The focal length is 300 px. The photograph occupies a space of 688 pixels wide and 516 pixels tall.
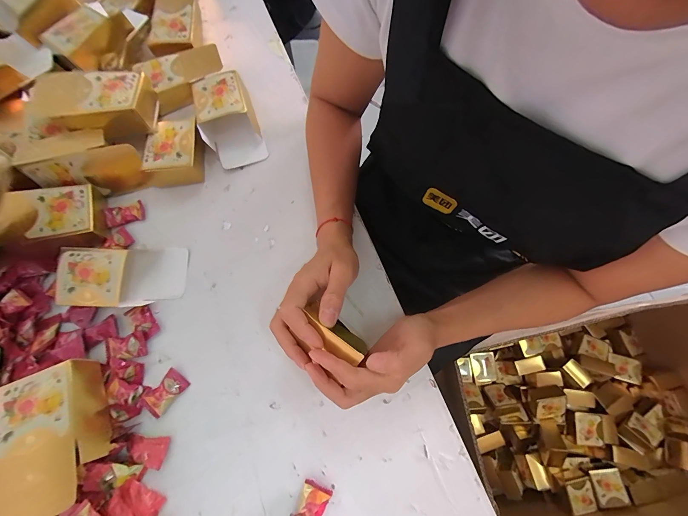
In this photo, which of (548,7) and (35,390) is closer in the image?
(548,7)

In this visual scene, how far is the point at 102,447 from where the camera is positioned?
0.31 m

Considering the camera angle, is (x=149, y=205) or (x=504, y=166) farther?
(x=149, y=205)

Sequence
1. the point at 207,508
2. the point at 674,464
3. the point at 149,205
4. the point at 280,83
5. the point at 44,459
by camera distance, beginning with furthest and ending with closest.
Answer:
the point at 674,464 → the point at 280,83 → the point at 149,205 → the point at 207,508 → the point at 44,459

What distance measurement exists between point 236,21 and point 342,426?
0.68 metres

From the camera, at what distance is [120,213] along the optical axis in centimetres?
42.1

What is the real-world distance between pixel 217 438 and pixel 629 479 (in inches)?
43.34

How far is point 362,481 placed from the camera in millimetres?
315

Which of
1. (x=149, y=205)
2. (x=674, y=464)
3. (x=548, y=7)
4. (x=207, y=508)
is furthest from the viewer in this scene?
(x=674, y=464)

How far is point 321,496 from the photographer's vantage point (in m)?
0.31

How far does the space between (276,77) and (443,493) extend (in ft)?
2.01

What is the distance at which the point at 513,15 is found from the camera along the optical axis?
0.545 ft

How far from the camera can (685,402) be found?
2.696 ft

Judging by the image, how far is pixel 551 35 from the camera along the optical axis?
0.16 meters

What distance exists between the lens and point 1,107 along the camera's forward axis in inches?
17.97

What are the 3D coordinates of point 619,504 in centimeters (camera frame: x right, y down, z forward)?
(69.9, 62.5, 75.2)

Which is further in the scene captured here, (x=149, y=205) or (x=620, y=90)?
(x=149, y=205)

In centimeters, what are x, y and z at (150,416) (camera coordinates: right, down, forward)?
(-22.6, 18.5, 34.7)

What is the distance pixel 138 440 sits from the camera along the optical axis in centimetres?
33.7

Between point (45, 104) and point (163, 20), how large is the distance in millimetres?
223

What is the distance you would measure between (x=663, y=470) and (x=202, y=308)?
124.4 centimetres

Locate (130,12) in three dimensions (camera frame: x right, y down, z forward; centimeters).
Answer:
(-34.9, -40.2, 48.5)

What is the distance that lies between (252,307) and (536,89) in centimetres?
35.0
